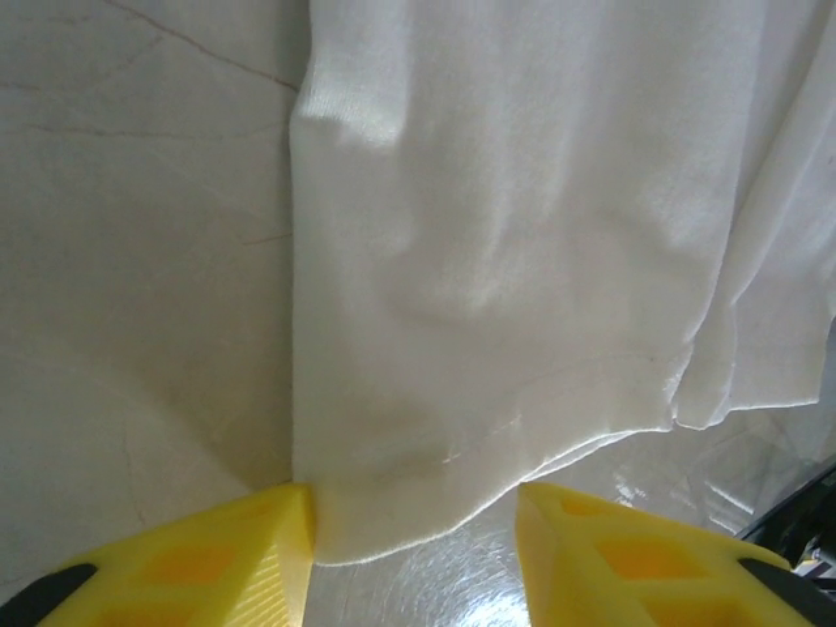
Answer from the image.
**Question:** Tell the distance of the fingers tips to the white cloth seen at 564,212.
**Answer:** 6.8 centimetres, roughly.

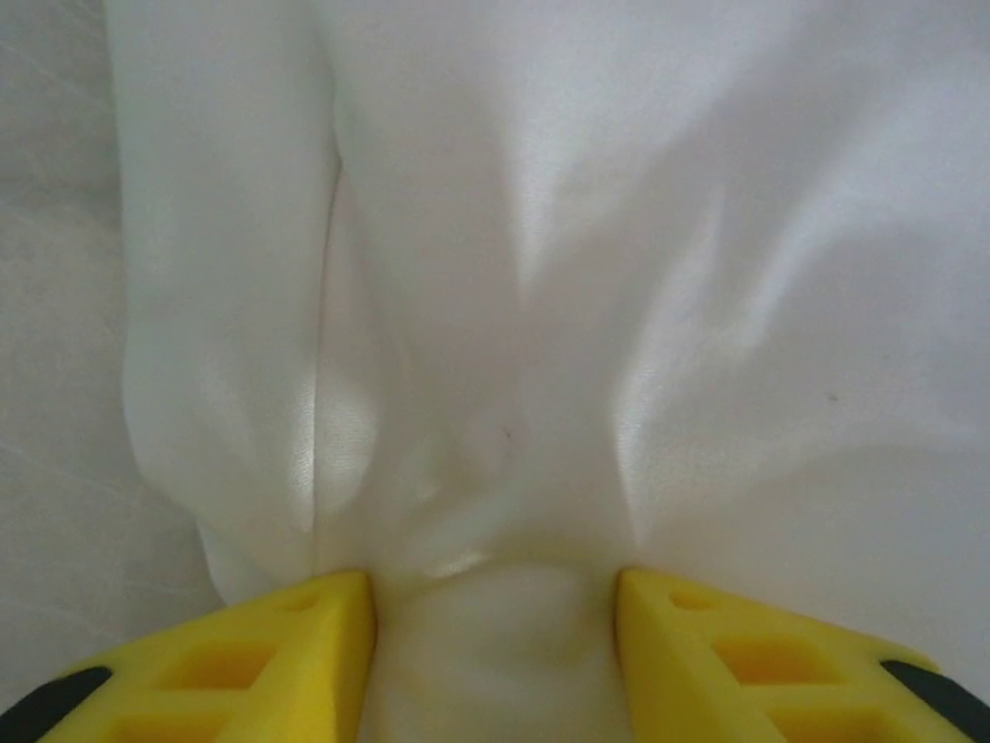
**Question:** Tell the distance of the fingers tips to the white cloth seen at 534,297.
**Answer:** 4.8 centimetres, roughly.

